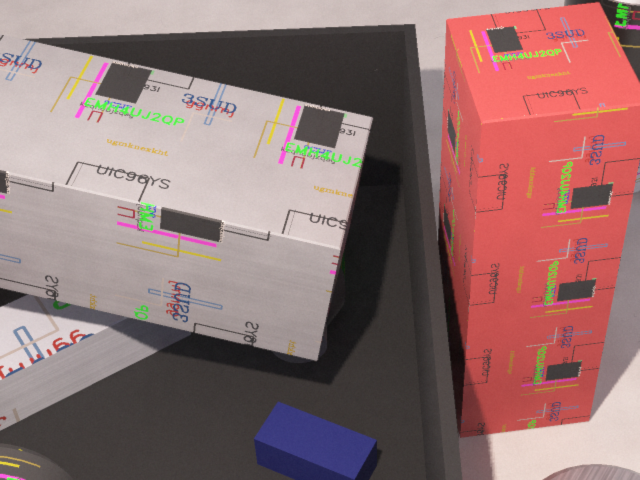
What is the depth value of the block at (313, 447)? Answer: approximately 599 millimetres
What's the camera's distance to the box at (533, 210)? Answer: approximately 517 millimetres
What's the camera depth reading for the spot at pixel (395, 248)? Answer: approximately 723 millimetres
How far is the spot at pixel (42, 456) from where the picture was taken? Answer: approximately 552 millimetres
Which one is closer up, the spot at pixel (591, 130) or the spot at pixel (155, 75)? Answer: the spot at pixel (591, 130)
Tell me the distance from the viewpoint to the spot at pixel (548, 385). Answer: approximately 606 millimetres
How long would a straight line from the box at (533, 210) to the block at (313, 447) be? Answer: approximately 170 millimetres
